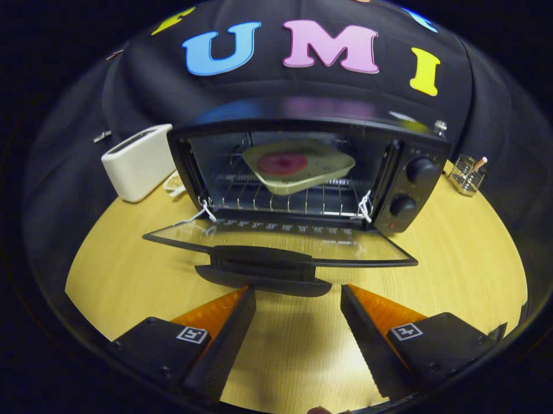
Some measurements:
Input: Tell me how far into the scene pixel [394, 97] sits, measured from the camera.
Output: Pixel [394, 97] is at a depth of 20.6 inches.
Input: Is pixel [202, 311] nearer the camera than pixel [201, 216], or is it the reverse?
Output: Of the two, pixel [202, 311] and pixel [201, 216], the one nearest the camera is pixel [202, 311].
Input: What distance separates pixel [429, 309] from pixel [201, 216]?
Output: The distance separating pixel [429, 309] and pixel [201, 216] is roughly 15.2 inches.
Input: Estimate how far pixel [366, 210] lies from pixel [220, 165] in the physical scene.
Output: The distance of pixel [220, 165] from pixel [366, 210] is about 9.5 inches.
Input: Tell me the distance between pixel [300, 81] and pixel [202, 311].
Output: Measured in 3D, the distance from pixel [300, 81] to pixel [202, 311] is 30.5 inches.
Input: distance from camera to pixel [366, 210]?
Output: Pixel [366, 210] has a depth from the camera of 9.3 inches.
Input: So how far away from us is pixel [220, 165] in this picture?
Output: Pixel [220, 165] is at a depth of 11.9 inches.
